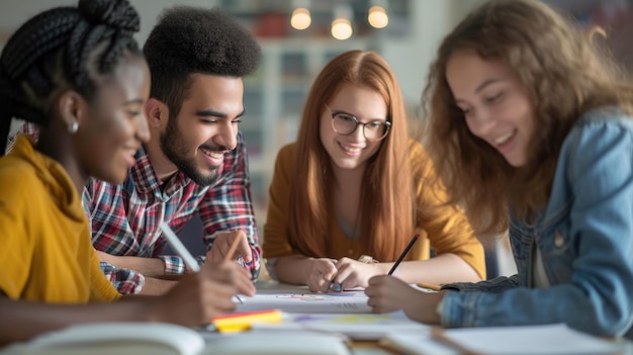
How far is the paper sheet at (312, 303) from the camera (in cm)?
148.9
